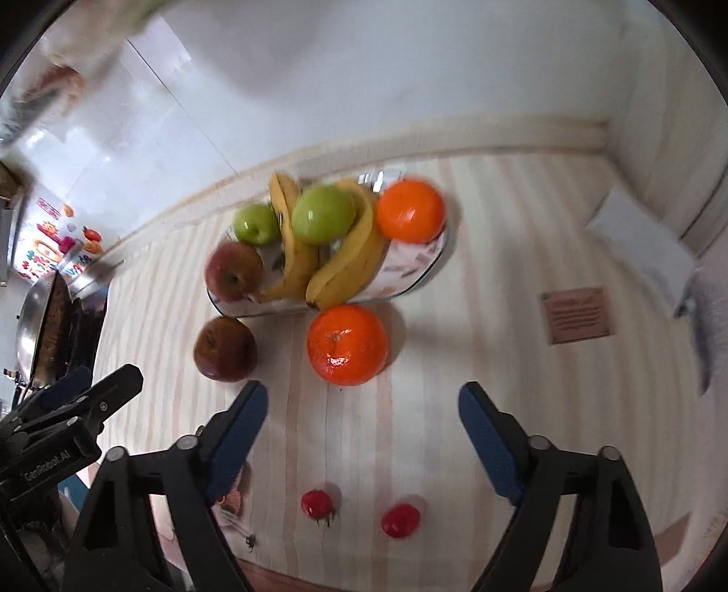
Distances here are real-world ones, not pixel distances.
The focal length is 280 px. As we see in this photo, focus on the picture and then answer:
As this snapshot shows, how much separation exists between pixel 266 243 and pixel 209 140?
0.182 m

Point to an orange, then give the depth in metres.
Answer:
[409,210], 0.216 metres

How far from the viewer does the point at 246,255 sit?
262 mm

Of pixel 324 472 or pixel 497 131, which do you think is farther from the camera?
pixel 497 131

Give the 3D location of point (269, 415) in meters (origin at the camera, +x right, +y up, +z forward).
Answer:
(-0.090, -0.103, 0.246)

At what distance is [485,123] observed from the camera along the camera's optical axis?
268mm

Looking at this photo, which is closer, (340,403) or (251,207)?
(340,403)

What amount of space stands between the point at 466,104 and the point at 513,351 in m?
0.283

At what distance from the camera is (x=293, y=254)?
257 millimetres

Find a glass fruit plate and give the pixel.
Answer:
(429,261)

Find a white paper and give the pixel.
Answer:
[645,237]

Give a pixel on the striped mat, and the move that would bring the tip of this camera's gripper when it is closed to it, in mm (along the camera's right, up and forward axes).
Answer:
(523, 273), offset (149, 70, 103)

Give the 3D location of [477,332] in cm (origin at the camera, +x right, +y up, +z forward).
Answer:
(9.8, -2.1, 22.5)

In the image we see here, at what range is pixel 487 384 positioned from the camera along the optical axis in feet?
0.678

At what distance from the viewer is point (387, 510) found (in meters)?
0.186

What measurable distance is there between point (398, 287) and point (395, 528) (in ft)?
0.651

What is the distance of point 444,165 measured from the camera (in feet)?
1.011

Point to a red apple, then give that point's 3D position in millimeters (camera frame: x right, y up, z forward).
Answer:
[234,270], at (-127, 37, 257)

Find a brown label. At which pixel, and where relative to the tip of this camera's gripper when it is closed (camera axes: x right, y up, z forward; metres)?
[575,313], offset (0.193, 0.031, 0.074)

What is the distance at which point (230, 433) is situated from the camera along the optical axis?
0.075 meters

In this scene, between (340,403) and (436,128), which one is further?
(436,128)

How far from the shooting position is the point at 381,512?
0.613ft

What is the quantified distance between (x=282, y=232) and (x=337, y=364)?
0.151m
